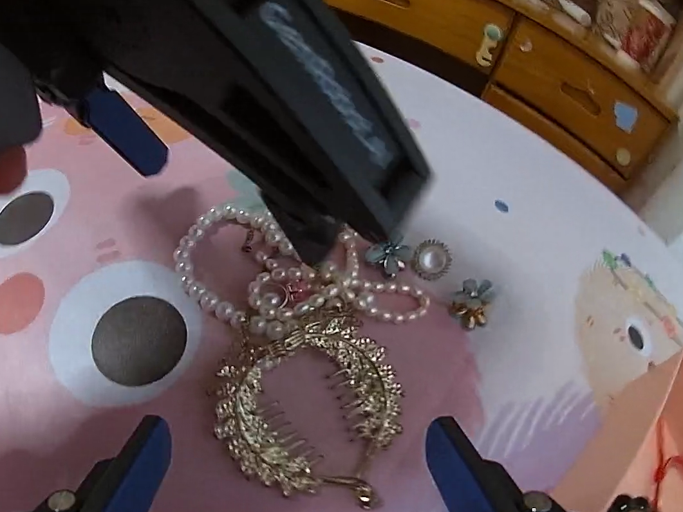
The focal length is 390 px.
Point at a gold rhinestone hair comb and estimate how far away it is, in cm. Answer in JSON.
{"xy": [270, 453], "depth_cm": 13.7}
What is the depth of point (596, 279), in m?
0.208
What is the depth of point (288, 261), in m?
0.181
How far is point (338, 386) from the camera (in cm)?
15.5
